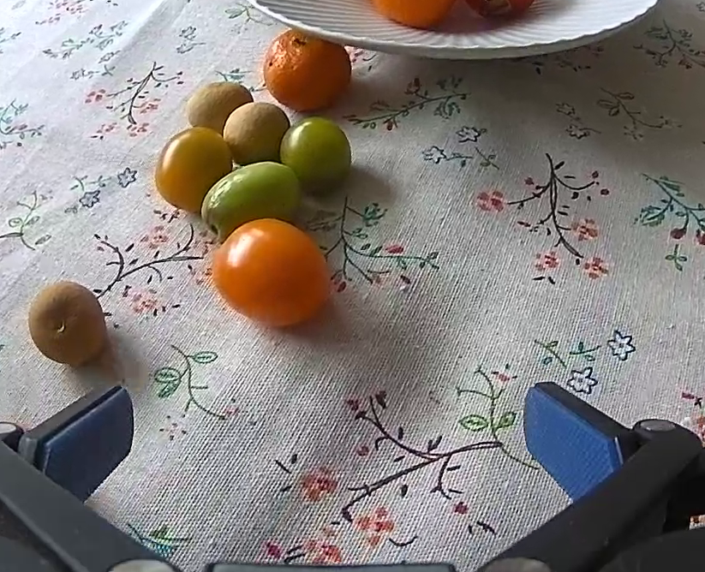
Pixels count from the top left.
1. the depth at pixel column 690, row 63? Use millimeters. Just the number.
274
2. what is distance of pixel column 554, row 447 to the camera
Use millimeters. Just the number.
118
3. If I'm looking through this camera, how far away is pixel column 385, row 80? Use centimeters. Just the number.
27.3
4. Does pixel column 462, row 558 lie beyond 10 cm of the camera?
yes
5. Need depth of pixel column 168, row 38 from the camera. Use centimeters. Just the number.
31.4
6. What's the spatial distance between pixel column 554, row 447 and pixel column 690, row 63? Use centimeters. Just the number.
24.8
